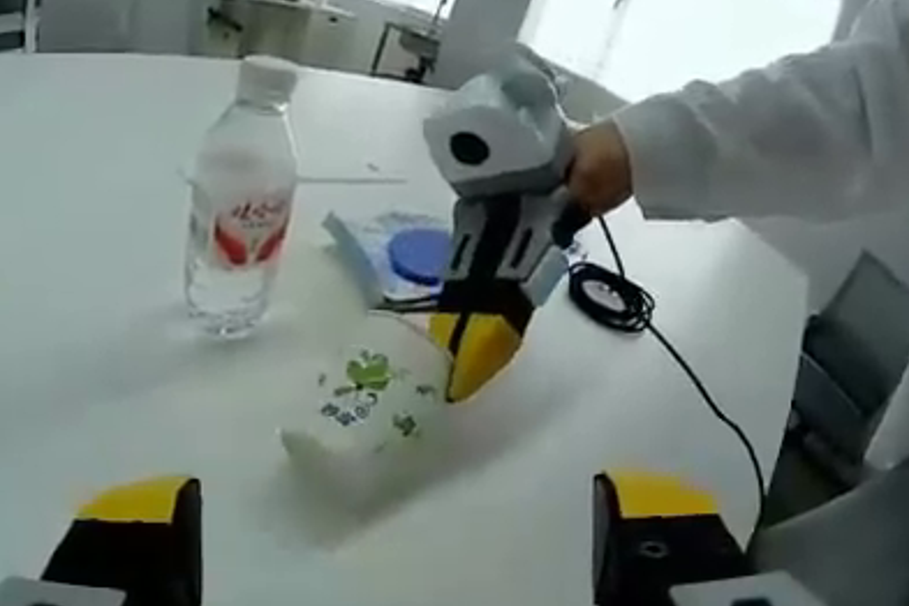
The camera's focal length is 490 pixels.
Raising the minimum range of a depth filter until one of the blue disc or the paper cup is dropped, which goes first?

the paper cup

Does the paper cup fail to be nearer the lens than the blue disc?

no

